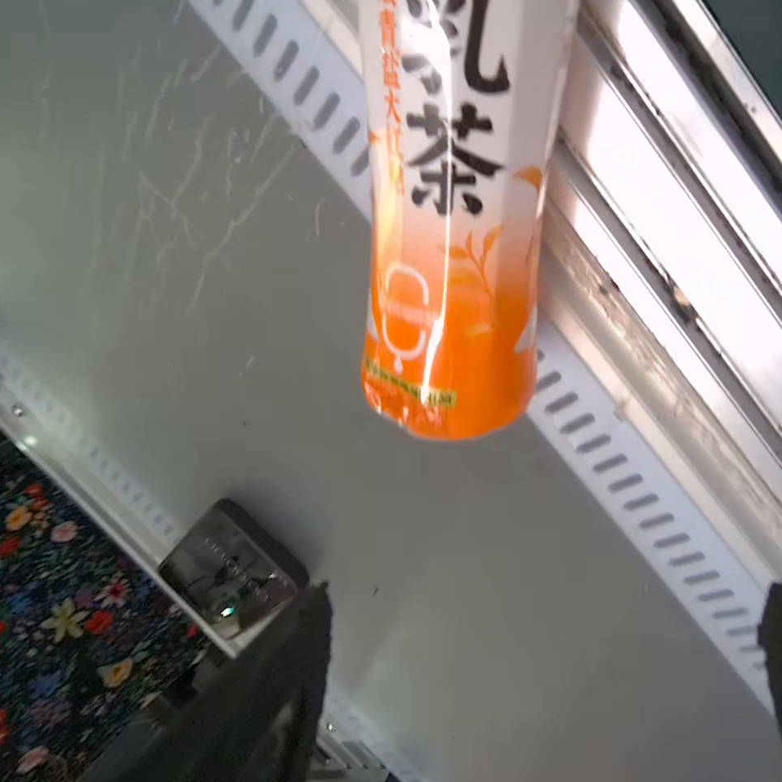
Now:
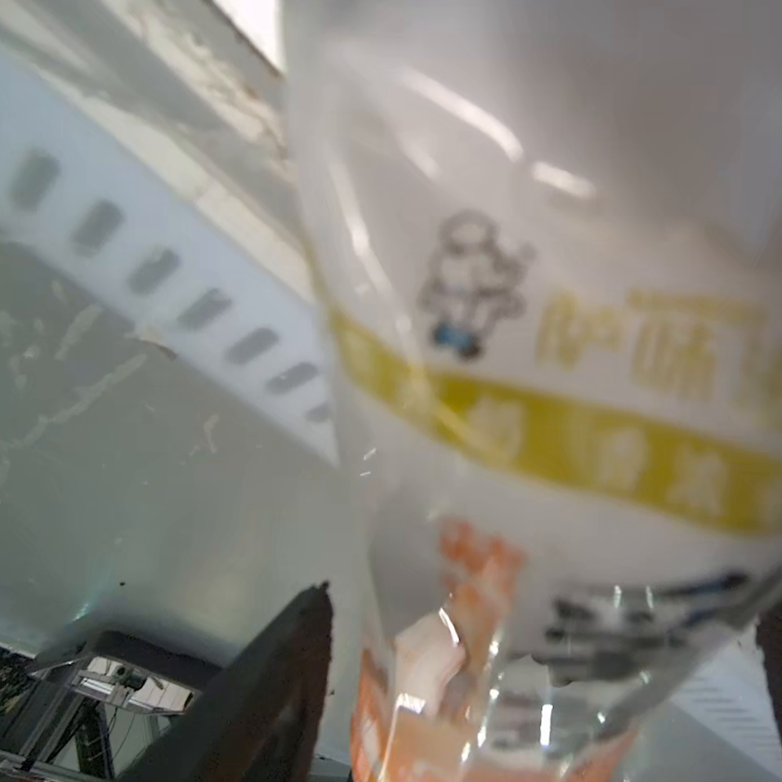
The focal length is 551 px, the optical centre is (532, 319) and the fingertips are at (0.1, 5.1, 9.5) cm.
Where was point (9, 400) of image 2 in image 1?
[219, 207]
